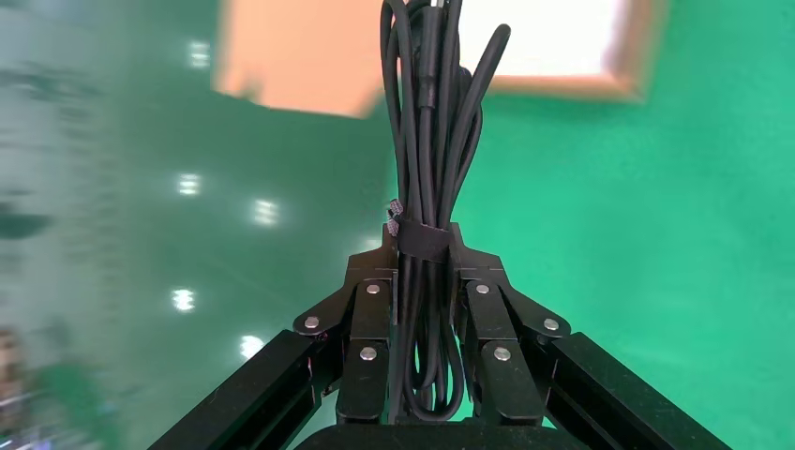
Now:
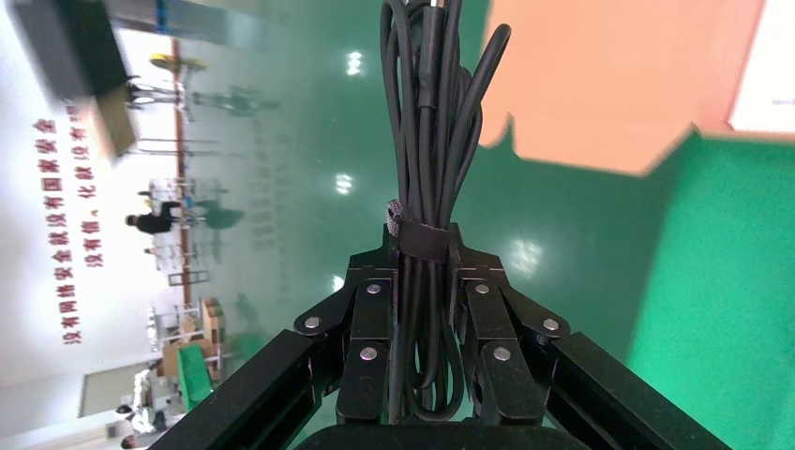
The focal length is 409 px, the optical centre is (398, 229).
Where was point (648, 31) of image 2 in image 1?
out of view
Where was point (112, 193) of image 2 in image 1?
out of view
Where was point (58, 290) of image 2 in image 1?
out of view
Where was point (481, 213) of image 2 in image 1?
[232, 172]
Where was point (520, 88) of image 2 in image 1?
[255, 34]
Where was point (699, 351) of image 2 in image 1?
hidden
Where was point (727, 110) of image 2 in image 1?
hidden
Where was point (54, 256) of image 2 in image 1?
out of view
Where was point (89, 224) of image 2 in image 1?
out of view
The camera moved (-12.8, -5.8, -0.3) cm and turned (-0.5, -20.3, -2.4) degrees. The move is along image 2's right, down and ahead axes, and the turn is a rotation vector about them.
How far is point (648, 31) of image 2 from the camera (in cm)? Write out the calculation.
In image 1: out of view, so can't triangulate
Depth by eye ≈ 36.5 cm
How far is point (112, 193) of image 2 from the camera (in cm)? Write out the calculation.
In image 1: out of view, so can't triangulate
Depth by eye ≈ 488.3 cm
